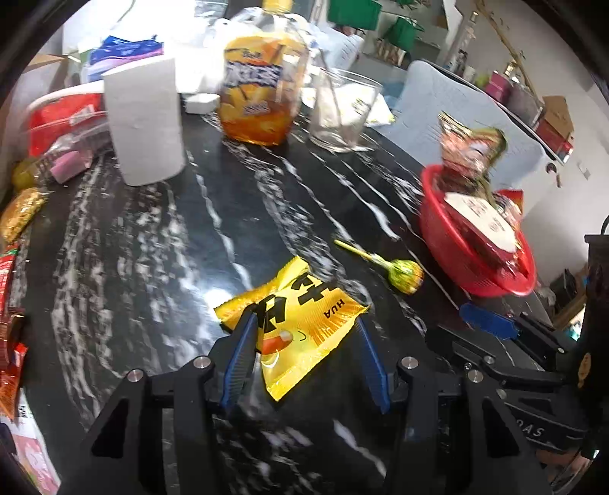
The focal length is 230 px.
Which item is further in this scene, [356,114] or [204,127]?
[204,127]

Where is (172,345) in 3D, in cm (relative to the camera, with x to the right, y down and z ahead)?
(-8.3, 5.6, 12.4)

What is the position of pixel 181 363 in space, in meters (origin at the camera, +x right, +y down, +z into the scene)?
(-0.075, 0.065, 0.119)

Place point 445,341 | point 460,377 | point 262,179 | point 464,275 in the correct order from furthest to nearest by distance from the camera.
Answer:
point 262,179 → point 464,275 → point 445,341 → point 460,377

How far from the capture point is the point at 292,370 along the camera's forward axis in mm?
110

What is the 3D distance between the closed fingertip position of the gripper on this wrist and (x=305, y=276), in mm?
25

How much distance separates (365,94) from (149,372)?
0.336 metres

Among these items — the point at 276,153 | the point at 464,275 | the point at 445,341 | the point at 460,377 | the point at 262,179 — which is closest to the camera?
the point at 460,377

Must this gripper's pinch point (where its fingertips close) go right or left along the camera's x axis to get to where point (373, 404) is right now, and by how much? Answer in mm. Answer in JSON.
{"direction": "right", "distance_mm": 47}

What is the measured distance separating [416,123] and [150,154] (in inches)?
24.46

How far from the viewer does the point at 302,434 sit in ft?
0.360

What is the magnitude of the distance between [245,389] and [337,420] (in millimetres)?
60

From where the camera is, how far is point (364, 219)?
22.6 cm

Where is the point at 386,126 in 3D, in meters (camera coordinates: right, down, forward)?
(0.235, -0.375, 0.562)

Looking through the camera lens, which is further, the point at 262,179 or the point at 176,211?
the point at 262,179

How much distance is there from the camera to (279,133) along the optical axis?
25.8 cm

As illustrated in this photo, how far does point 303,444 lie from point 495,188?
0.634 metres

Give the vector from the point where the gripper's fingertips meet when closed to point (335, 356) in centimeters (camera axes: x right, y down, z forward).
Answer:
(2.1, 3.0, 1.3)

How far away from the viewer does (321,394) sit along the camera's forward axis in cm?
12.7

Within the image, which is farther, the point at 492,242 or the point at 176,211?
the point at 176,211

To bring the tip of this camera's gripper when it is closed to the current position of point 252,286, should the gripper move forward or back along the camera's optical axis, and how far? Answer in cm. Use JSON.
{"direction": "forward", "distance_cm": 3.0}

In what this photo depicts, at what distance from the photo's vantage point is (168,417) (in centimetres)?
9.7

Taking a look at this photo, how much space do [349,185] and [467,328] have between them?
199 millimetres

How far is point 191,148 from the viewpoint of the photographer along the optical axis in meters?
0.245

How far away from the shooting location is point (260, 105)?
222 millimetres

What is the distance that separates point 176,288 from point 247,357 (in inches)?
3.43

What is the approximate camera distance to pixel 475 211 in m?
0.151
